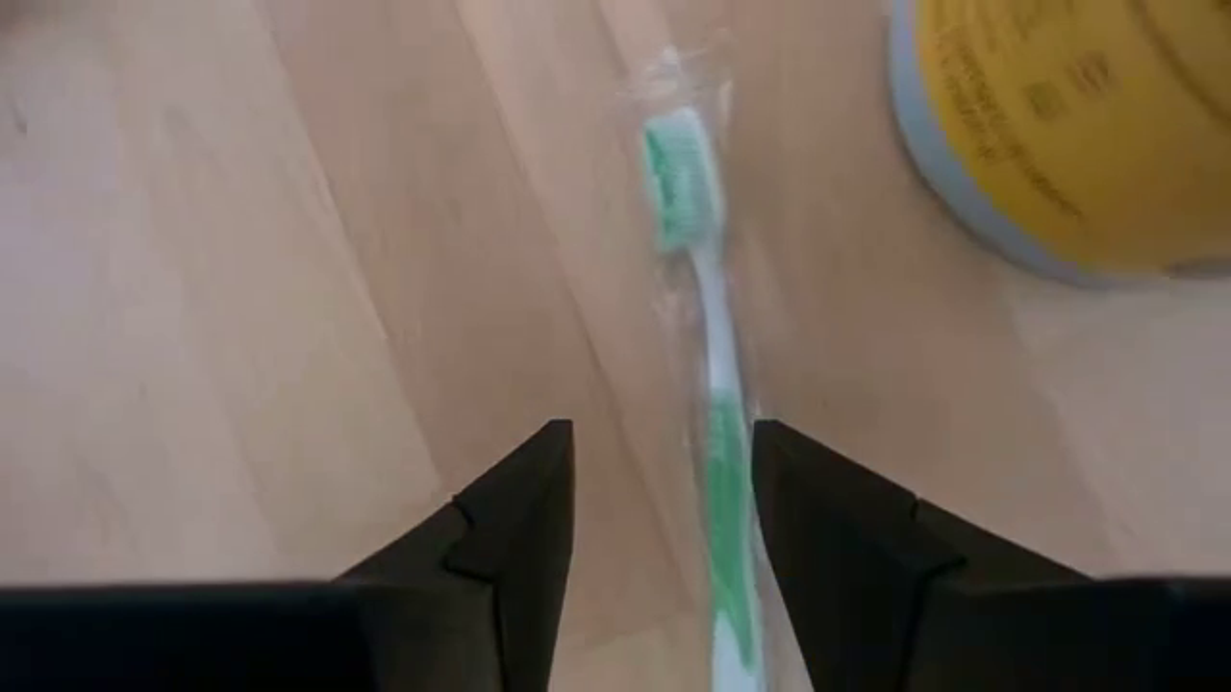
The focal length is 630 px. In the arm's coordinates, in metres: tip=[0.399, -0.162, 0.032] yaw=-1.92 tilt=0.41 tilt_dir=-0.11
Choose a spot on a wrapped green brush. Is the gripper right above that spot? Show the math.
Wrapped green brush: pixel (726, 462)
Spot straight below the gripper: (674, 424)
Error right in the picture ~ 0.013 m
Error up in the picture ~ -0.008 m
Picture right, in the arm's axes = (cos(yaw), sin(yaw)) = (cos(-1.92), sin(-1.92)) = (-0.342, -0.940)
Picture up, in the arm's axes = (-sin(yaw), cos(yaw)) = (0.940, -0.342)
Move = error right * picture right + error up * picture up = 0.013 * (-0.342, -0.940) + (-0.008) * (0.940, -0.342) = (-0.012, -0.009) m
New position = tip + move = (0.399, -0.162) + (-0.012, -0.009) = (0.387, -0.171) m
Length of the move = sqrt((-0.012)**2 + (-0.009)**2) = 0.015 m
Lined up (within 0.02 m)? 0.015 < 0.02, so yes
